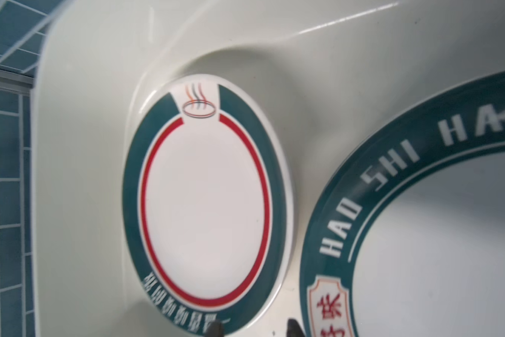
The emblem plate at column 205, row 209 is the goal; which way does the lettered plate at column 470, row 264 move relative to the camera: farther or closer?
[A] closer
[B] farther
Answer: B
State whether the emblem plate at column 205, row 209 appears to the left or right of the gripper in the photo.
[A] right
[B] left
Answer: B
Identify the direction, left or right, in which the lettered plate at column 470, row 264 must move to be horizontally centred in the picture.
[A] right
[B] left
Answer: B
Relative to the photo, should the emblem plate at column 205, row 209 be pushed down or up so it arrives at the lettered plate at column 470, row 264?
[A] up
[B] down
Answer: B
